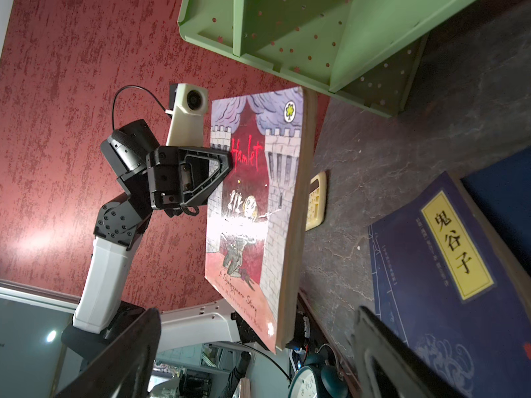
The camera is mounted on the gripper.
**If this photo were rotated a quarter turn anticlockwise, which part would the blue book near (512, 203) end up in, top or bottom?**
top

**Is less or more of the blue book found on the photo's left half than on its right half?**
less

